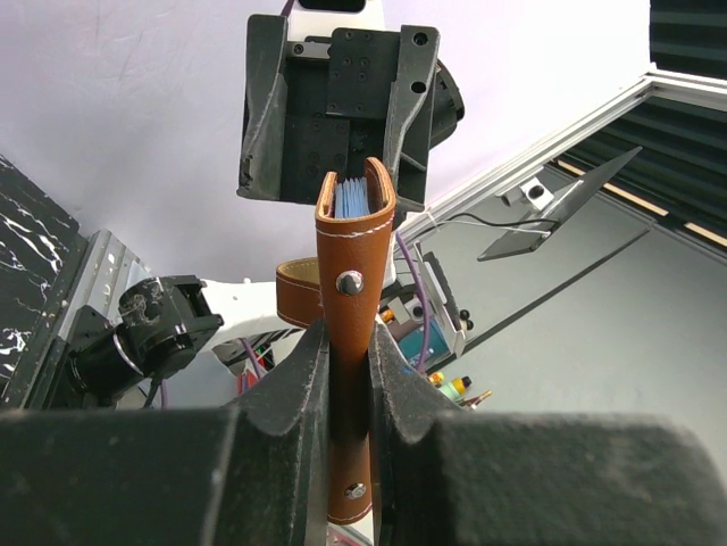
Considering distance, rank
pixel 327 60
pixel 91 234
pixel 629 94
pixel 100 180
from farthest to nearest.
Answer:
pixel 629 94
pixel 91 234
pixel 100 180
pixel 327 60

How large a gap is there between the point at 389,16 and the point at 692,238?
3.281 meters

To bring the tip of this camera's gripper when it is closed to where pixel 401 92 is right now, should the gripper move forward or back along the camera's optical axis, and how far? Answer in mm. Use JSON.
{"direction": "forward", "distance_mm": 74}

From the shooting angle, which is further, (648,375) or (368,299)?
(648,375)

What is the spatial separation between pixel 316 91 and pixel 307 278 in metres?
0.138

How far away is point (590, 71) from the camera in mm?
747

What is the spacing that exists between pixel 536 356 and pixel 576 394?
325 millimetres

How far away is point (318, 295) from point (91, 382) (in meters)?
0.372

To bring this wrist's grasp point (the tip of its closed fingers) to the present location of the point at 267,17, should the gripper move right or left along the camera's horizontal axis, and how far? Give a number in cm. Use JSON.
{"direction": "left", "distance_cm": 4.6}

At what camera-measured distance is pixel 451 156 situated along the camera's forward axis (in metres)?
0.765

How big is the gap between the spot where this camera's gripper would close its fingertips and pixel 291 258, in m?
0.667

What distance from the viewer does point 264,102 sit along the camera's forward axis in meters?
0.213

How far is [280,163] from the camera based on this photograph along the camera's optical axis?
0.253 meters

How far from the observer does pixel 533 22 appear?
26.31 inches

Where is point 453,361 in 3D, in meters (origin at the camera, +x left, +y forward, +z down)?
(-0.662, 2.991, 0.567)

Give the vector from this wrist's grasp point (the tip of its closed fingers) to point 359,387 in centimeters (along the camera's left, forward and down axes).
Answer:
(-0.3, -2.6, 1.2)

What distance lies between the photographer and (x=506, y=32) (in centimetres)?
66.5

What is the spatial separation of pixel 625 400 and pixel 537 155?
225.4 cm

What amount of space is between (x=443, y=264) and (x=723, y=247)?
6.010ft

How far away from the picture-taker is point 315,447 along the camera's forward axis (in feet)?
0.253

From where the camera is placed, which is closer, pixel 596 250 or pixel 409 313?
pixel 409 313

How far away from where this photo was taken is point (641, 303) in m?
2.823

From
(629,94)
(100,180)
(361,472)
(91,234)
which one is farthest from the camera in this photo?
(629,94)

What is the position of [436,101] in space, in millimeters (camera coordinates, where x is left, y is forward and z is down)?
(-60, 327, -129)

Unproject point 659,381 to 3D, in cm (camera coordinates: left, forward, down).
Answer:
(-171.9, 248.5, 59.2)

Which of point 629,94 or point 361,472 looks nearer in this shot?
point 361,472

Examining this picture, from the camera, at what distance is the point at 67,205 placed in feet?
2.059
